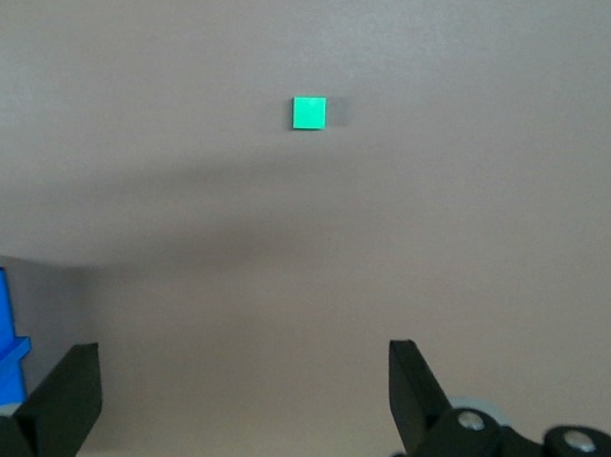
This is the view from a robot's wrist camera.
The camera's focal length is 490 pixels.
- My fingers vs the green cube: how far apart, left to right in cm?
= 5.0 to the right
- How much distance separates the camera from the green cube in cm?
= 54.9
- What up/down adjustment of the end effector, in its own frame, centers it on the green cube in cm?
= 8.7 up
